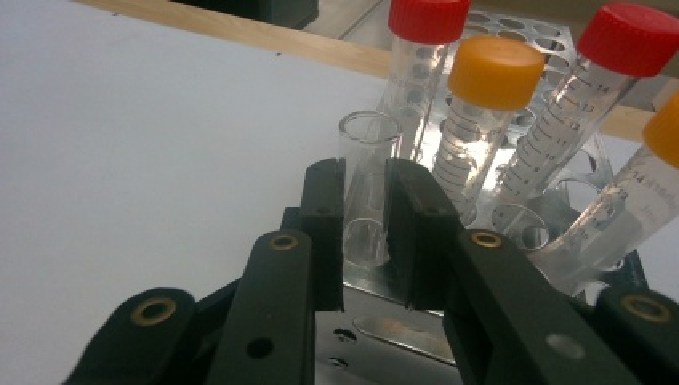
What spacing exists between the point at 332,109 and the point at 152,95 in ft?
0.478

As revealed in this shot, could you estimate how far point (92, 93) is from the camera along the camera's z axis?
0.277 meters

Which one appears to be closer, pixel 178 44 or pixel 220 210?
pixel 220 210

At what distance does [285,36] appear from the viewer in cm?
41.6

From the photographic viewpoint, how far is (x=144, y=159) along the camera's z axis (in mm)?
230

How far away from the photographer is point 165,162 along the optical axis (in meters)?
0.230

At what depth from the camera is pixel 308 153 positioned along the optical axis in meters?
0.246

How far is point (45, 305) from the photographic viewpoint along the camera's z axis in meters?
0.161

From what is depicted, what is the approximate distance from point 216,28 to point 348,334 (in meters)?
0.423

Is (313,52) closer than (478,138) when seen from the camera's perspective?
No

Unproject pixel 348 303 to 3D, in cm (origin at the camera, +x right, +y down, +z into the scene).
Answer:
(0.2, 3.0, 9.3)

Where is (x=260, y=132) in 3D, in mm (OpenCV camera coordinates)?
(-58, -44, 258)

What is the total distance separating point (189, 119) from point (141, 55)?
0.394 ft

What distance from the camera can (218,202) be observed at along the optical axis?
0.210m

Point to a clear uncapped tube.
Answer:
(365, 161)

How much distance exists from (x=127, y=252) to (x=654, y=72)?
223mm

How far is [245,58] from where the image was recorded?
13.02 inches

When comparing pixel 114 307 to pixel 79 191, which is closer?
pixel 114 307
